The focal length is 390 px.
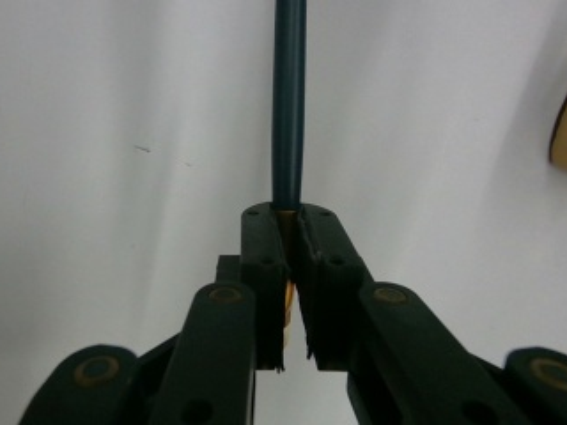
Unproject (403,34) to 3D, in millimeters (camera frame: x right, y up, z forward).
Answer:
(54, 81, 179)

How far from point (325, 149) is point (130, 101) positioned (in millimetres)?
87

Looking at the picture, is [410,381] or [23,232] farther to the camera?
[23,232]

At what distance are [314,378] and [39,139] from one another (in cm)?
18.2

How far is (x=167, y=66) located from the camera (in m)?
0.147

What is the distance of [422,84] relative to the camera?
189 millimetres

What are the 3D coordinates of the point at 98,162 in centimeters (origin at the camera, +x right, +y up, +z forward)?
(-7.4, 2.0, 14.7)

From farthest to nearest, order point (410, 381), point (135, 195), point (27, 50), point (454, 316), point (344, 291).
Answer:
point (454, 316), point (135, 195), point (27, 50), point (344, 291), point (410, 381)

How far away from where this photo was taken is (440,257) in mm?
226

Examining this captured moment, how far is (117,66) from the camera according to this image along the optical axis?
141 mm

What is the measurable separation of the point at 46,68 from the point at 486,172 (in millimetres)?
217

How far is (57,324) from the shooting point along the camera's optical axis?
15.9 centimetres

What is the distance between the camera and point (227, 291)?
0.069 metres

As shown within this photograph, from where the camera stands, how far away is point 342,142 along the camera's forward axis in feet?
0.601

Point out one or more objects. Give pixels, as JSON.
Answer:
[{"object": "thin dark teal stick", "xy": [287, 98]}]

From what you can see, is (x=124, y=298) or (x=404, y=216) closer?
(x=124, y=298)

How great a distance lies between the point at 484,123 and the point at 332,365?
179mm

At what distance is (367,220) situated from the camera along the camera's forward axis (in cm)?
20.1
